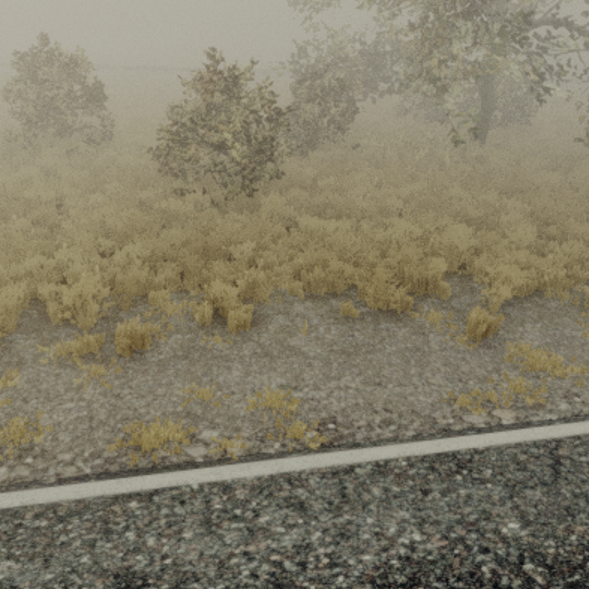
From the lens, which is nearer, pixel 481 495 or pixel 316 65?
pixel 481 495

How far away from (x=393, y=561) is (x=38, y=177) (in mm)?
11146

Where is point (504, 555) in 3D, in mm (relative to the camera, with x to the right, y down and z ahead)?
(1523, 1933, 3856)

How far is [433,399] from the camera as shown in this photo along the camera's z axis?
569 cm

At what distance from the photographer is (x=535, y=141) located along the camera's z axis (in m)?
18.4

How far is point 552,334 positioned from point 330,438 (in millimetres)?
4013

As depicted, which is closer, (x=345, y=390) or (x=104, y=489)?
(x=104, y=489)

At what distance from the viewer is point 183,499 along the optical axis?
3.92 meters

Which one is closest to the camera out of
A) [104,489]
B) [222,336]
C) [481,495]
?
[104,489]

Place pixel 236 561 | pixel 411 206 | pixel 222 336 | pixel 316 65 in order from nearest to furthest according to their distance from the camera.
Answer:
pixel 236 561 < pixel 222 336 < pixel 411 206 < pixel 316 65

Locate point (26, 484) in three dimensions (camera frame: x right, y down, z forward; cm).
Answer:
(-233, 164, 392)

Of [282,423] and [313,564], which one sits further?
[282,423]

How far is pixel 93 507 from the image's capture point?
3.74 m

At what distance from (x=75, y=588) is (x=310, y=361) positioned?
3.54 metres

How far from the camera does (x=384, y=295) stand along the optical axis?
716cm

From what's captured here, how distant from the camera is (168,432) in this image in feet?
15.2

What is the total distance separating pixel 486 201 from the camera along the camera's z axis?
462 inches

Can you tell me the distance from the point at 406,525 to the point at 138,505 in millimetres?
2143

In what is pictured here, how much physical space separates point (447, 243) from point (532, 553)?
607 cm

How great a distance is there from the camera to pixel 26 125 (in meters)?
12.4

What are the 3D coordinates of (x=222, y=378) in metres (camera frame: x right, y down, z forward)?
(-0.87, 0.98, 5.58)

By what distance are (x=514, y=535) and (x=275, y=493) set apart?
1867 mm

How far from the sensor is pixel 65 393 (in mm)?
5049
